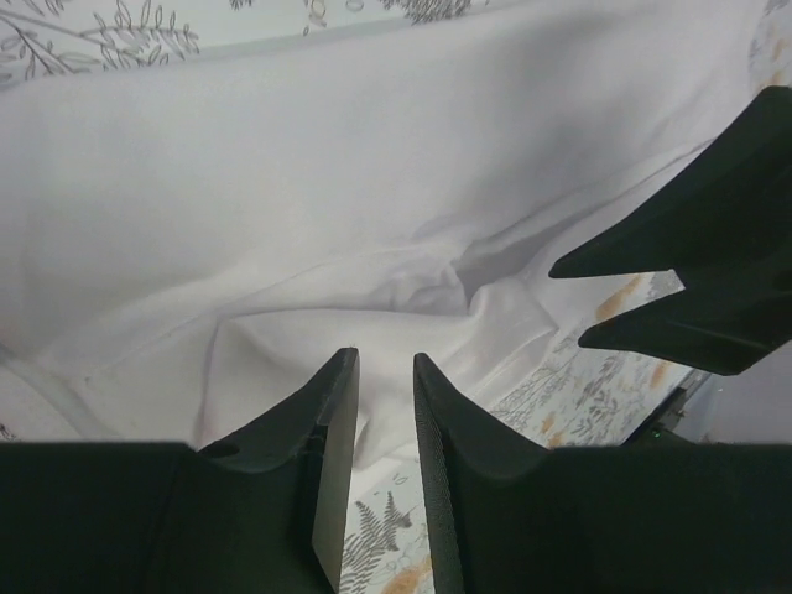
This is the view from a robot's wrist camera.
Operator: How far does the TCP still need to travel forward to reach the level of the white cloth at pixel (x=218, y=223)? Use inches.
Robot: 2 in
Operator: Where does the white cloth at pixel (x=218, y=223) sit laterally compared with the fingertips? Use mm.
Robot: Left: 61 mm
